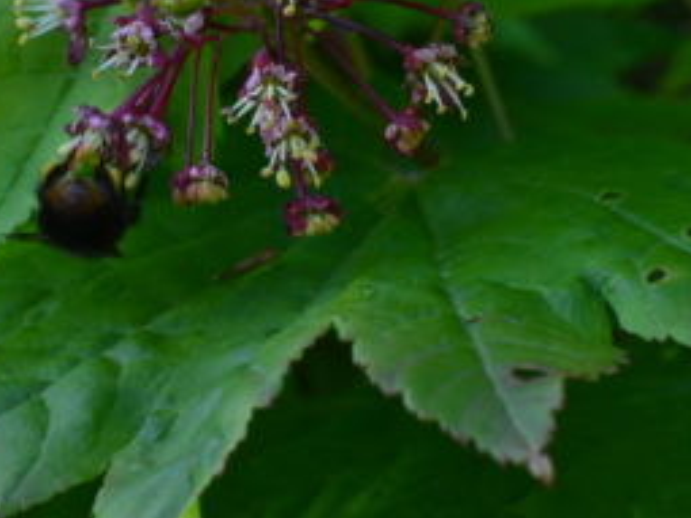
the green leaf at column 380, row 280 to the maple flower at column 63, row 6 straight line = 2 inches
